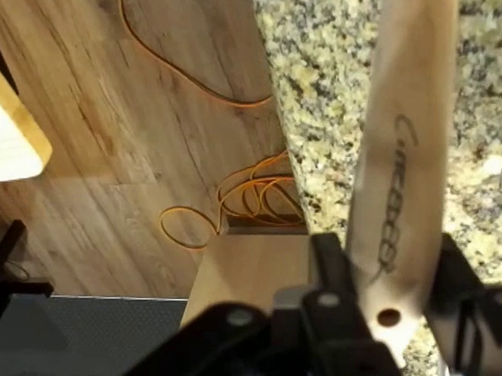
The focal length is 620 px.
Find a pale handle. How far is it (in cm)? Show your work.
Pixel: (409, 116)
Opposite edges: (363, 131), (448, 142)
Apparent size = sqrt((448 - 363)**2 + (142 - 131)**2) = 86 px
Real size ~ 2.0 cm
Depth = focal length * real size / apparent size = 620 * 2.0 / 86 = 14.4 cm
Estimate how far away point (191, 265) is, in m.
2.088
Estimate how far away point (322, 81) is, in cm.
37.3
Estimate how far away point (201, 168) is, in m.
1.726
